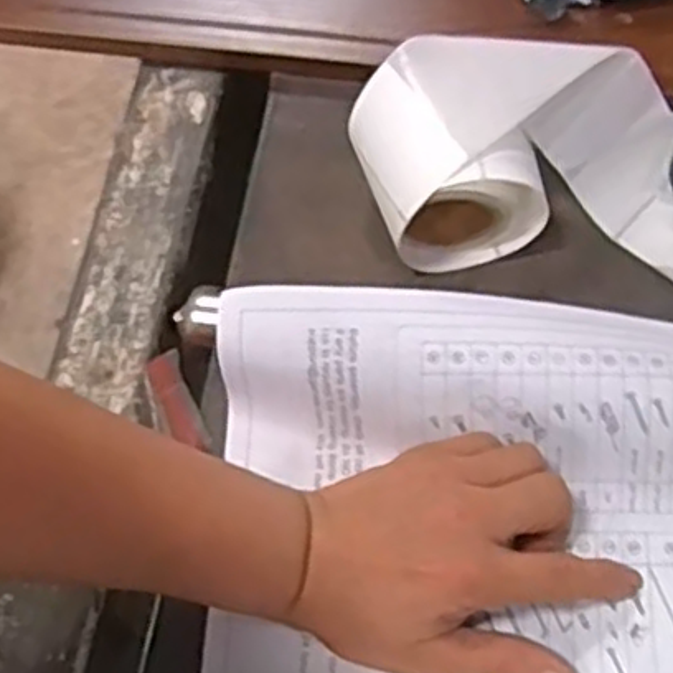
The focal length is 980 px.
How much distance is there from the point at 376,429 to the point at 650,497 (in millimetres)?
125

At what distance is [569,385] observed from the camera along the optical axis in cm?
41.8

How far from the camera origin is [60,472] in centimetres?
32.9

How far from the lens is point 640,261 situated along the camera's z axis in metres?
0.470

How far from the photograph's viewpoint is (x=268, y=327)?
44.0 cm

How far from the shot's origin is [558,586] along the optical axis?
1.270ft

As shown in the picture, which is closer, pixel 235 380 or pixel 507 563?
pixel 507 563

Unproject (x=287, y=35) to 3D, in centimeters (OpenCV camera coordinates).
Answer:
(-2.5, -15.8, 52.6)

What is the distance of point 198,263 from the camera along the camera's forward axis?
50.0 cm

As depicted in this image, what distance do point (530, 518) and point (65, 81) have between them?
1.499 m

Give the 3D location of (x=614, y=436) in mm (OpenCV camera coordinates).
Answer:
(120, 43, 416)

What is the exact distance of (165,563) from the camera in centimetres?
35.8

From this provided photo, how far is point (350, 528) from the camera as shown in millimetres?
392

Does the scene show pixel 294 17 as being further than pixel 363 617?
Yes

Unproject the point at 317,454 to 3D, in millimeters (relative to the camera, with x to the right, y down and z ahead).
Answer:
(-8, 54, 448)

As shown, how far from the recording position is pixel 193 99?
53.6 cm

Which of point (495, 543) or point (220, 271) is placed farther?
point (220, 271)

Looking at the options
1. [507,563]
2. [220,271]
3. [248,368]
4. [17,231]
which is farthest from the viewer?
[17,231]

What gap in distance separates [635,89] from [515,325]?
127 mm

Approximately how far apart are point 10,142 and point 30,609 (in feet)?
4.487

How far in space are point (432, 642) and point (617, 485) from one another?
11.1 centimetres

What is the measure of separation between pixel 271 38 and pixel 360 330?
0.186m

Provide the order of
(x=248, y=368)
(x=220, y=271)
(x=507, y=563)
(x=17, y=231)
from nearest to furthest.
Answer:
1. (x=507, y=563)
2. (x=248, y=368)
3. (x=220, y=271)
4. (x=17, y=231)
